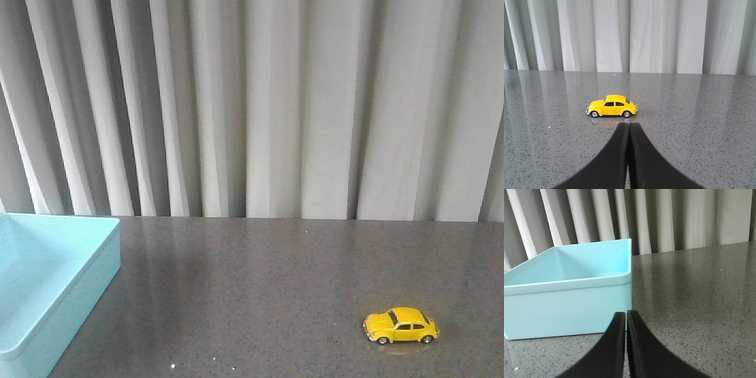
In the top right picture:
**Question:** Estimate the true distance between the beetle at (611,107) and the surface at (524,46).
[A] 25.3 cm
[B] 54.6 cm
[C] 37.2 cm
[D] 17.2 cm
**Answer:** [B]

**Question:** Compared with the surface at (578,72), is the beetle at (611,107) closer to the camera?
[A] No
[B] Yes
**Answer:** [B]

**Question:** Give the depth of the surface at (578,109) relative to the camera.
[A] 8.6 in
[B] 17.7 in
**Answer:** [B]

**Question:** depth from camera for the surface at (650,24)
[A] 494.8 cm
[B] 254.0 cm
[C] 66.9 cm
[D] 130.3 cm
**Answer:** [C]

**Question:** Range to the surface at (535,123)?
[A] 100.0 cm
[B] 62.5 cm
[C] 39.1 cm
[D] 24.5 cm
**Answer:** [C]

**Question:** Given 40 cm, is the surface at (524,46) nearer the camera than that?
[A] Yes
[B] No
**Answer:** [B]

